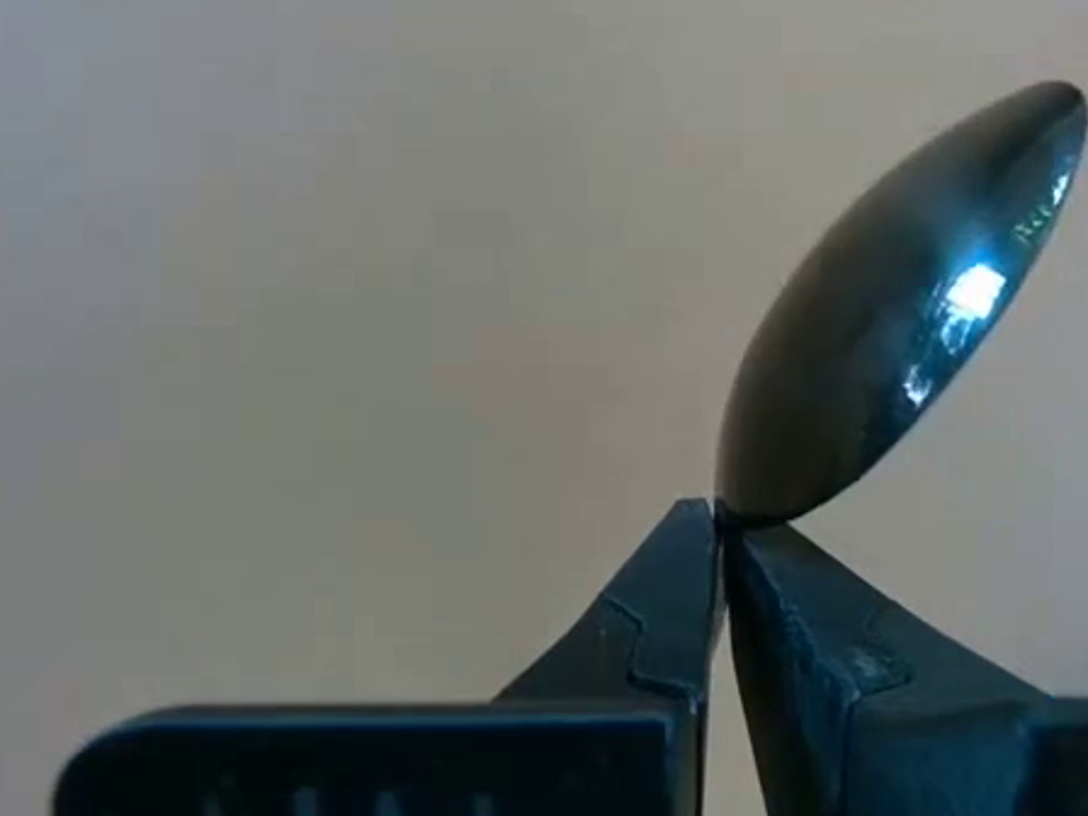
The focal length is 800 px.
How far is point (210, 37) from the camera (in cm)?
11.1
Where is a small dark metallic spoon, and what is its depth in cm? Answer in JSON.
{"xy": [904, 282], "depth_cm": 8.3}
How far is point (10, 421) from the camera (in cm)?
11.7
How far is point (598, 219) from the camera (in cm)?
13.3
